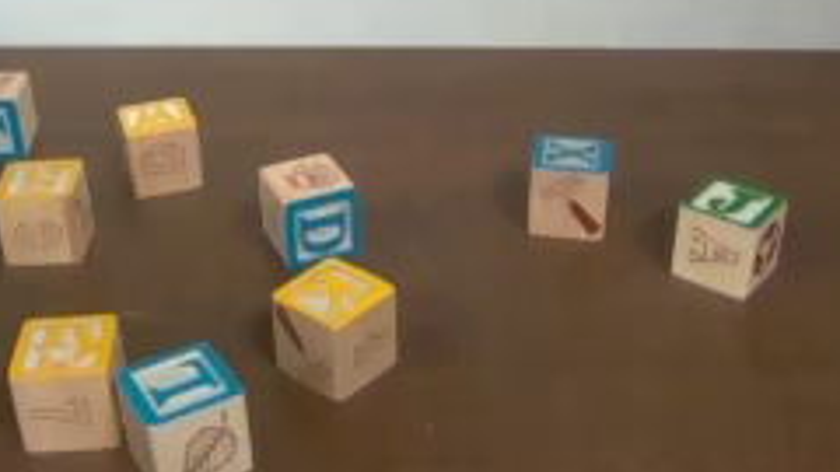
**Looking at the yellow-faced cube seen at (330, 305), how wide is it?**
About 4.1 centimetres.

**How far does the camera sit from the yellow-faced cube seen at (330, 305)?**
About 37.0 centimetres.

